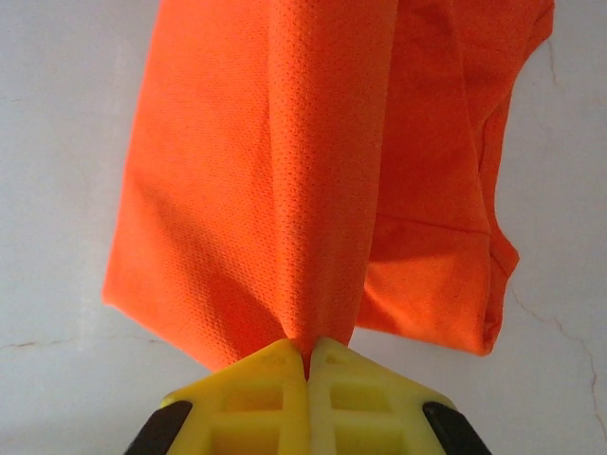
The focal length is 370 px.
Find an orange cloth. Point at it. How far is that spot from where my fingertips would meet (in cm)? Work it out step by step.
Where the fingertips would meet: pixel (307, 360), depth ~ 9.4 cm
Orange cloth: pixel (310, 172), depth ~ 9.6 cm
Ahead = object depth - fingertip depth = 9.6 - 9.4 = 0.2 cm
Right of the fingertips ~ 0.1 cm
Down from the fingertips ~ -4.8 cm
Straight-line distance = sqrt(ahead**2 + right**2 + down**2) = sqrt(0.2**2 + 0.1**2 + (-4.8)**2) = 4.8 cm
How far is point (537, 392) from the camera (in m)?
0.231
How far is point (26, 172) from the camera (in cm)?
22.0
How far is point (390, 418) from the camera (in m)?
0.060
